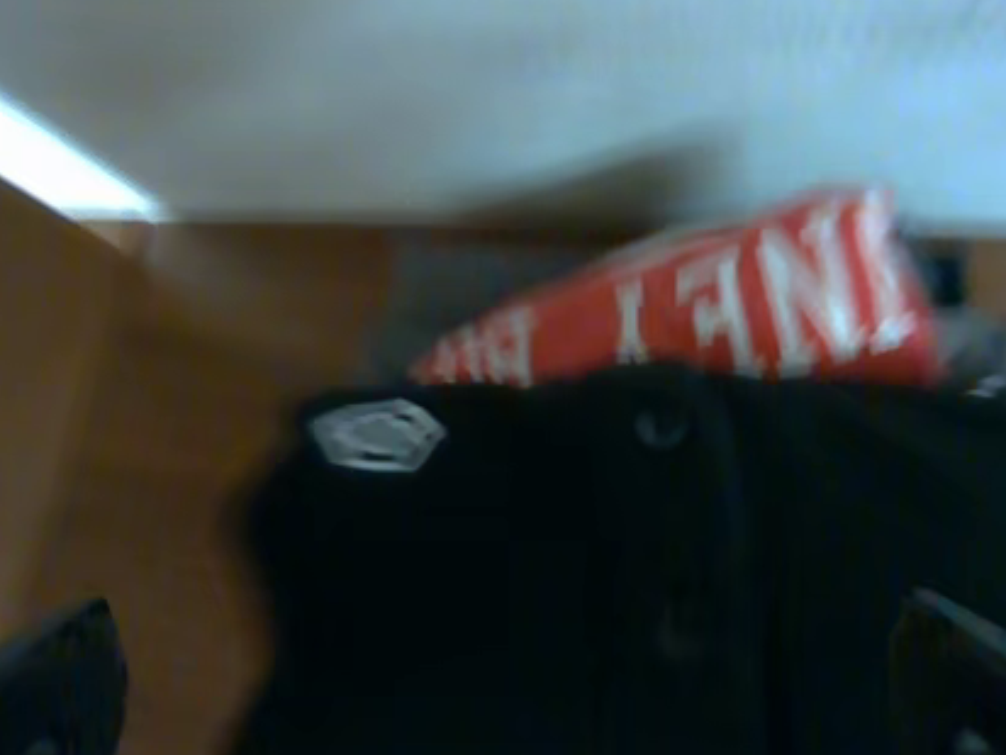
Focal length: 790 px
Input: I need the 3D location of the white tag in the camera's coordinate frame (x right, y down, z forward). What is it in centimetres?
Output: -3.3, 1.9, 19.0
